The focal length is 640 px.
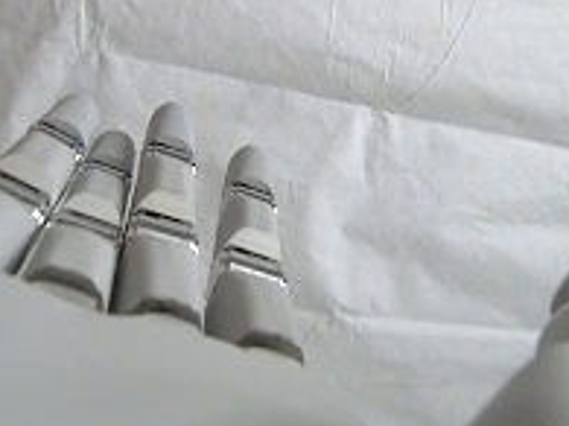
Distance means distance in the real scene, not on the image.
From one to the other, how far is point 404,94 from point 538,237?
0.23 m

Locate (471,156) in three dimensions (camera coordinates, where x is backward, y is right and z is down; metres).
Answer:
(-0.705, 0.202, -0.059)

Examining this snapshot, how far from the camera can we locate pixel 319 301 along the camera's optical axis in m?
0.69

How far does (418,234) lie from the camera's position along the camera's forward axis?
707mm

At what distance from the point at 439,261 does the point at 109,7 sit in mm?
423

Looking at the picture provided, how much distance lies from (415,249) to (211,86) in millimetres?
275

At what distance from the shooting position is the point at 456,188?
707 millimetres

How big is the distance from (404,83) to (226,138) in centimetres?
19.4

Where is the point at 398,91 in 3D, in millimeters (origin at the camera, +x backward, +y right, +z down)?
(-669, 118, -118)

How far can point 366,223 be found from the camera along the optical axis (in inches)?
27.12

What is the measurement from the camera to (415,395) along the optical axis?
0.74 meters

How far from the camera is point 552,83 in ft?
2.33

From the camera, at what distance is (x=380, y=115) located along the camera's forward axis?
0.67 meters

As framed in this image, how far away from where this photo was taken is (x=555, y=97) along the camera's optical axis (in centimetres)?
71.5

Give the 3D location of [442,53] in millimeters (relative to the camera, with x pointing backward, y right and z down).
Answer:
(-673, 165, -156)

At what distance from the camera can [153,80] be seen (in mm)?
606
